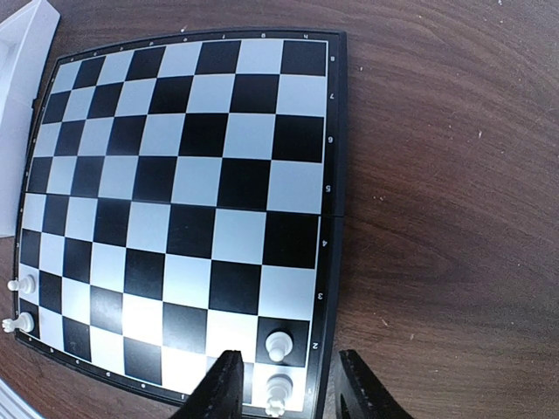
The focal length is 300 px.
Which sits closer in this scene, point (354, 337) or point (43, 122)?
point (354, 337)

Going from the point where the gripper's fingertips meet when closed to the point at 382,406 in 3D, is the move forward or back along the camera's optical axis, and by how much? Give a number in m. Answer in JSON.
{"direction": "back", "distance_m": 0.034}

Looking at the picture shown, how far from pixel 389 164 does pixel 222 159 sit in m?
0.113

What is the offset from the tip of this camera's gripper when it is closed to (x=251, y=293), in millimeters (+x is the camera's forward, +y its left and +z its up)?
(80, 21, 2)

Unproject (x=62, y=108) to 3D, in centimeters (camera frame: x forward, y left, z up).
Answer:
(20.3, 19.8, 8.8)

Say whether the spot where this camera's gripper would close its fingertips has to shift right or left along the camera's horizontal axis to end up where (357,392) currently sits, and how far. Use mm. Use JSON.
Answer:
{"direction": "right", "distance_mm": 18}

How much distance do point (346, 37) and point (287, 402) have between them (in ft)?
0.854

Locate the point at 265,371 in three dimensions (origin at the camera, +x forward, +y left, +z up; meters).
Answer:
(0.165, 0.011, -0.102)

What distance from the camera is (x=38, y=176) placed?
0.643 feet

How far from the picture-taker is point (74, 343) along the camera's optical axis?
17.4cm

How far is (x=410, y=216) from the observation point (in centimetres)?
18.8

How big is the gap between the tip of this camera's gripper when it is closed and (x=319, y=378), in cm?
9.0

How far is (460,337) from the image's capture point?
174 millimetres

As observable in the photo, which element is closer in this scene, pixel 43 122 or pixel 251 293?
pixel 251 293

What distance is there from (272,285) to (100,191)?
0.462 feet

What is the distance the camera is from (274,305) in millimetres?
171

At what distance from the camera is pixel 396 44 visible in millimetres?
207

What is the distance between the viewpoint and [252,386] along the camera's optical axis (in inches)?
6.47

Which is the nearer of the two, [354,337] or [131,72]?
[354,337]

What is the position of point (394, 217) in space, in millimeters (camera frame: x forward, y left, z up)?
(189, -74, -7)

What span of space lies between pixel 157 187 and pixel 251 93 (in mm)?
89

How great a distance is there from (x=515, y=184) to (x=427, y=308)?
0.123 m

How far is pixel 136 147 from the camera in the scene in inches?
7.51

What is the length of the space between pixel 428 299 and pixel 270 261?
0.366 ft

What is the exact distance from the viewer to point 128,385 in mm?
168
